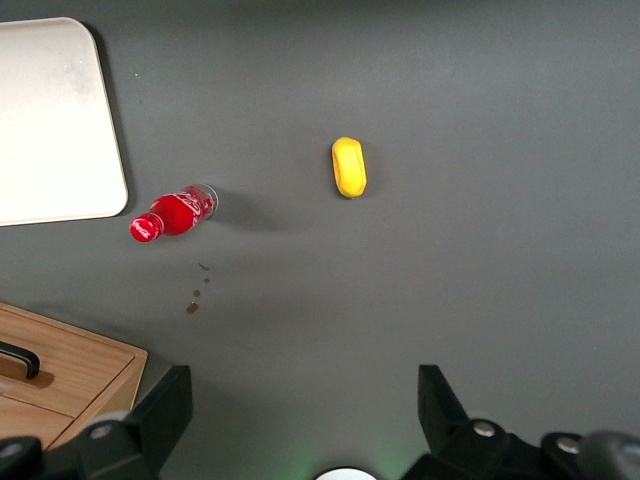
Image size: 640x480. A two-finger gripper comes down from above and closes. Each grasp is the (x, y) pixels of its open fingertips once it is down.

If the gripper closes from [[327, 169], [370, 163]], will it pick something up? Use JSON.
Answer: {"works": true}

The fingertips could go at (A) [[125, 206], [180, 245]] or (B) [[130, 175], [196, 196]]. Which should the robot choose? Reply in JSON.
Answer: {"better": "A", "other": "misses"}

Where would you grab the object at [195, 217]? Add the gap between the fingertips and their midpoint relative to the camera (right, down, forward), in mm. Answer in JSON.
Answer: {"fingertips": [[149, 200], [172, 239]], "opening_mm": 49, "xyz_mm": [-180, -22, 423]}

